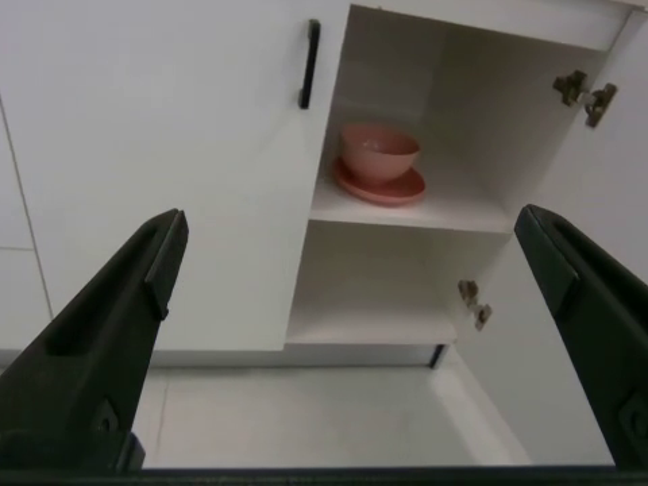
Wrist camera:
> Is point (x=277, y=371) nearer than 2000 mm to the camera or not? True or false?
true
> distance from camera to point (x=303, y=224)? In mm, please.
658
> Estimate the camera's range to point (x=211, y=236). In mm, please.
643
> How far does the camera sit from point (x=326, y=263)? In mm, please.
972
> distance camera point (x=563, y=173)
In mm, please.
656
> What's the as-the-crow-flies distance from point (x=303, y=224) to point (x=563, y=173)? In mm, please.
394
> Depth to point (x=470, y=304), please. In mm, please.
852
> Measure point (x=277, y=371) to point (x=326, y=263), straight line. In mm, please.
250
